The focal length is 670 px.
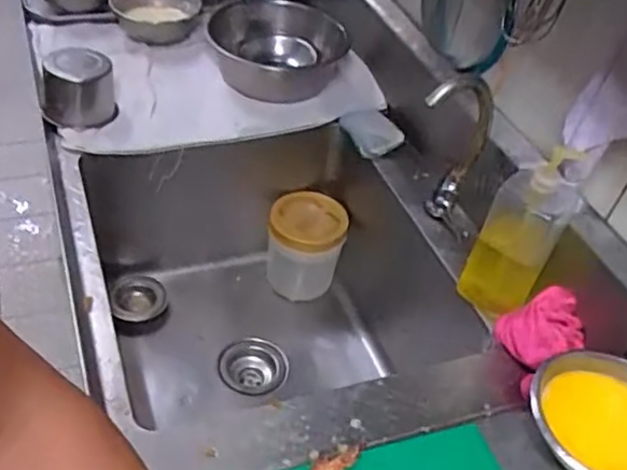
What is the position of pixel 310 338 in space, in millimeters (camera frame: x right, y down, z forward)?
(-5, 201, 1293)

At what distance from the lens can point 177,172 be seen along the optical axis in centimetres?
115.5

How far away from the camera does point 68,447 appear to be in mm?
387

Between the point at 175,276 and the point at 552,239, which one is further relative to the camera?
the point at 175,276

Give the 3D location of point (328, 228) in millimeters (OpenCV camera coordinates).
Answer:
(26, -11, 1224)

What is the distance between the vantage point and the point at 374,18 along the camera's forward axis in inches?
46.82

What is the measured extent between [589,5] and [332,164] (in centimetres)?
55.2

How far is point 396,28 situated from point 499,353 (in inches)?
24.86

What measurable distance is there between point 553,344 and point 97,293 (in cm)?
57.4

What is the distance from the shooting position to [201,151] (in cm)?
113.4

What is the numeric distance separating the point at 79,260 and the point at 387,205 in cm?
54.6

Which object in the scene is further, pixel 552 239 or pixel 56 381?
pixel 552 239

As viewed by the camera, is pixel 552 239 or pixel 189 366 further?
pixel 189 366

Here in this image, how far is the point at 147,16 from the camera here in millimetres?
1338

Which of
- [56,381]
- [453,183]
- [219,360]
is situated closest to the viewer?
[56,381]

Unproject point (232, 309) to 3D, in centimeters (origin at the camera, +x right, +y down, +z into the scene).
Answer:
(-16.0, 14.6, 130.6)

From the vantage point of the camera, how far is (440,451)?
2.291ft

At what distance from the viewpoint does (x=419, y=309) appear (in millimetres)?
1301

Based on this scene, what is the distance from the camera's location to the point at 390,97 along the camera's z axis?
1274 mm

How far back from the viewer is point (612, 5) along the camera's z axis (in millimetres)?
734

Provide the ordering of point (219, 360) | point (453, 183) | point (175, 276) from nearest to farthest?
point (453, 183) < point (219, 360) < point (175, 276)

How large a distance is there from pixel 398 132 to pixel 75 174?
535mm

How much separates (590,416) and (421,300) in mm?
567
